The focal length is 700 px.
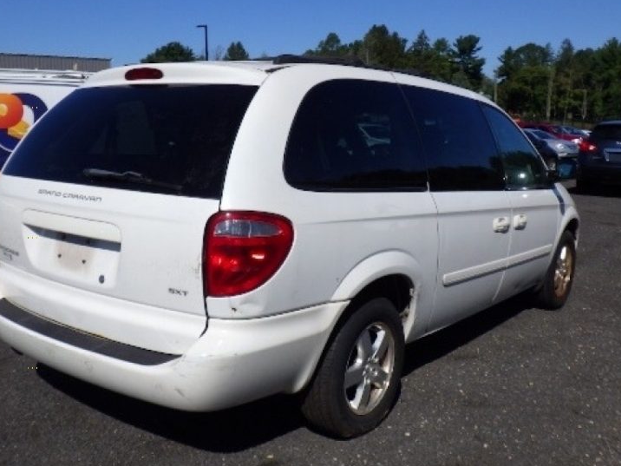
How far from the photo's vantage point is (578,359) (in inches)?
183

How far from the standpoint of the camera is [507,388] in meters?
4.08

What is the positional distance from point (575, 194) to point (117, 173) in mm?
13899

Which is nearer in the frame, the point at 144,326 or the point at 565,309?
the point at 144,326

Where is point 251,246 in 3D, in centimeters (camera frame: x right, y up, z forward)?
(-22, -5, 266)

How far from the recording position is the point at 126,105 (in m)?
3.28

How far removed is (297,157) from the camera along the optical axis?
2930 mm

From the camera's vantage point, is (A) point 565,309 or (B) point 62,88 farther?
(B) point 62,88

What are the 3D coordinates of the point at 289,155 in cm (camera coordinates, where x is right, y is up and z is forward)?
(-9, 32, 289)

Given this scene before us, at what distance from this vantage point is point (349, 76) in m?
3.44

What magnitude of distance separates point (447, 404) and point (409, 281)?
30.7 inches

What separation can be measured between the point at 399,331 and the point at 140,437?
136 cm

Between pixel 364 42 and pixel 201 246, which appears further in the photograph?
pixel 364 42

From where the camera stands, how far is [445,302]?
12.8 feet

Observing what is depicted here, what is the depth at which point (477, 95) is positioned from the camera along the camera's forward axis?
190 inches

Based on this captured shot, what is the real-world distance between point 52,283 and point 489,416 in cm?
231

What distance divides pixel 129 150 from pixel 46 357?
39.4 inches

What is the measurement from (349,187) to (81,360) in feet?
4.53

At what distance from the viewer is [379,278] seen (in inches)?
128

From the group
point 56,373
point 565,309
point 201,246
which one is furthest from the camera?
point 565,309

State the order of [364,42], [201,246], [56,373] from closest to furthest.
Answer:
[201,246] → [56,373] → [364,42]

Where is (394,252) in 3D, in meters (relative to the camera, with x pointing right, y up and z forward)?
(0.40, -0.10, 3.34)

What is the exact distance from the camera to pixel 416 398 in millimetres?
3880
